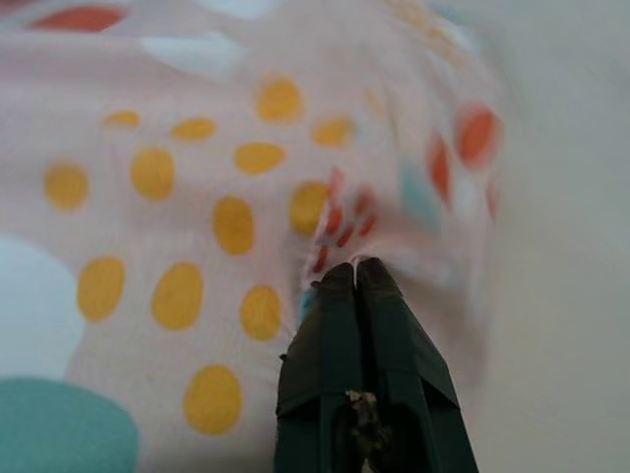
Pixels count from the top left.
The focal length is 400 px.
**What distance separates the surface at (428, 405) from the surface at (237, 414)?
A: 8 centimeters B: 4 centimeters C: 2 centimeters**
B: 4 centimeters

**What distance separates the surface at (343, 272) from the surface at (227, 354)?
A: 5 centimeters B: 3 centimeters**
B: 3 centimeters

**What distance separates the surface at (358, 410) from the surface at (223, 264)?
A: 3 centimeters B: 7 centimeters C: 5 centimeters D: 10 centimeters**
C: 5 centimeters

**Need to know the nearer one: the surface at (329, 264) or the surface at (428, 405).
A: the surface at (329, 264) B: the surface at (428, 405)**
B: the surface at (428, 405)

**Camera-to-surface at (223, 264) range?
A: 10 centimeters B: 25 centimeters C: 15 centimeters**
A: 10 centimeters

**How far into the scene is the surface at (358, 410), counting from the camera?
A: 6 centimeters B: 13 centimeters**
A: 6 centimeters

